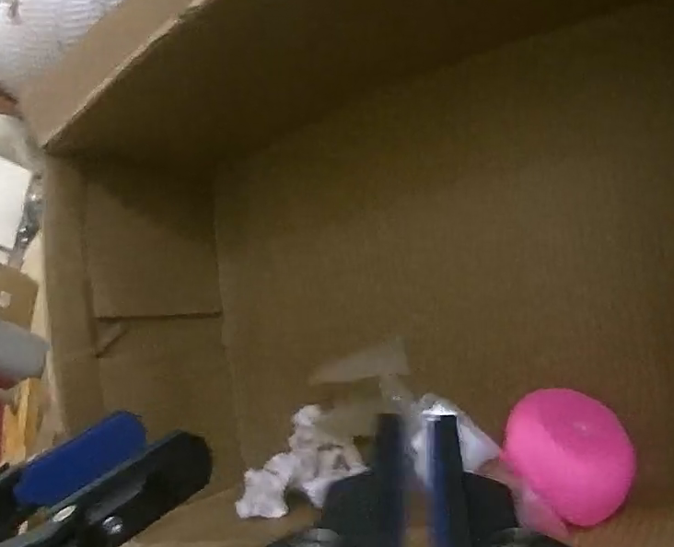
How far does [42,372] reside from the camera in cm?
172.9

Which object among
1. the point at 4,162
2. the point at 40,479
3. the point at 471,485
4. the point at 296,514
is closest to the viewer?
the point at 471,485

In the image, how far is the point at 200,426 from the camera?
27.8cm

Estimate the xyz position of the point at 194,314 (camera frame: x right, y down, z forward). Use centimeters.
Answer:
(-7.5, 2.1, 29.1)

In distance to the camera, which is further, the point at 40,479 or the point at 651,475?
the point at 40,479

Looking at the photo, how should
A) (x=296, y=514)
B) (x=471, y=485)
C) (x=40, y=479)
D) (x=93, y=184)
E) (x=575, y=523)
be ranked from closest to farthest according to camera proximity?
(x=471, y=485)
(x=575, y=523)
(x=40, y=479)
(x=296, y=514)
(x=93, y=184)

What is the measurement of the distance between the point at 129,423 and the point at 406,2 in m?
0.184

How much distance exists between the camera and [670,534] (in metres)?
0.126

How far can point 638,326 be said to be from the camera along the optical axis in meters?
0.169

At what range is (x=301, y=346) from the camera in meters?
0.266

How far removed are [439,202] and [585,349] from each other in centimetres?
8.1

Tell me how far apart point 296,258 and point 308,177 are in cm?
3.9

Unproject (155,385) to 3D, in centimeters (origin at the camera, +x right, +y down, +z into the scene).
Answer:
(-9.0, 5.3, 26.4)

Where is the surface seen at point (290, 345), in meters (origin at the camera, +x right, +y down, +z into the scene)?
(-0.023, 0.035, 0.271)

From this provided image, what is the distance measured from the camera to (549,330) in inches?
7.45

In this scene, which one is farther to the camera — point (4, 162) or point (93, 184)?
point (4, 162)

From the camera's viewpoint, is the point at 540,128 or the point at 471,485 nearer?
the point at 471,485

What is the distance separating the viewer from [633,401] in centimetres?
16.8

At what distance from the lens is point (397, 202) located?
233 mm

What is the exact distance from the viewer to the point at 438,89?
22.1 cm

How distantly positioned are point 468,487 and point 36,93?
261 mm

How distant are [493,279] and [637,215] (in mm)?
59

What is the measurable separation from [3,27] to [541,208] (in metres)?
0.536
